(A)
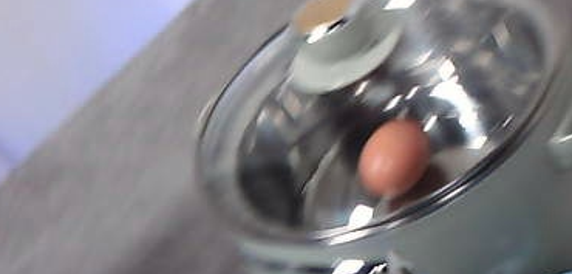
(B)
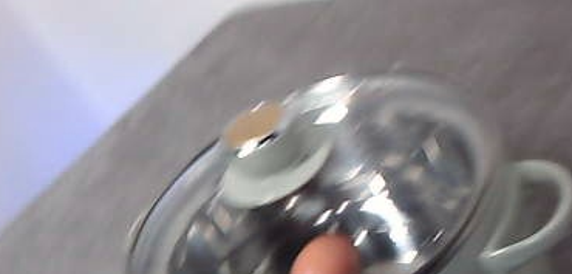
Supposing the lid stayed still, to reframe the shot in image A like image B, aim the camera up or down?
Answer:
up
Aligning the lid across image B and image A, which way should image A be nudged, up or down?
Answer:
down
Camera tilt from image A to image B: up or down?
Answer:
up
